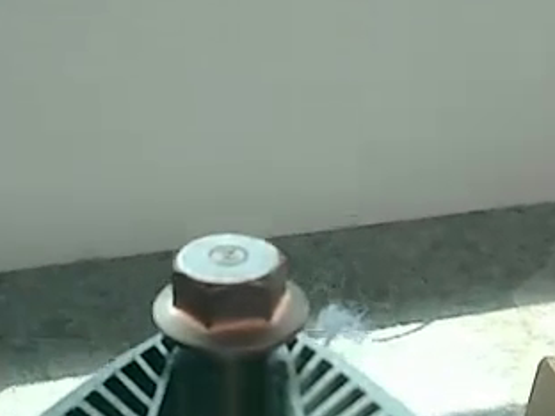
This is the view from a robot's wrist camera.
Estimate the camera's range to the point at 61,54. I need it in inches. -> 17.7
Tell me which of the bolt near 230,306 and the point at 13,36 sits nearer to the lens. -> bolt near 230,306
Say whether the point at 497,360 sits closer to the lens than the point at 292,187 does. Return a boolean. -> true
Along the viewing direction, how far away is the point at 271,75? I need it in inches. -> 19.3
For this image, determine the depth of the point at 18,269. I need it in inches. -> 20.2
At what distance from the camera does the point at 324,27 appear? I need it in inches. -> 19.1
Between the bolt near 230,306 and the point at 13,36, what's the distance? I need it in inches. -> 14.8
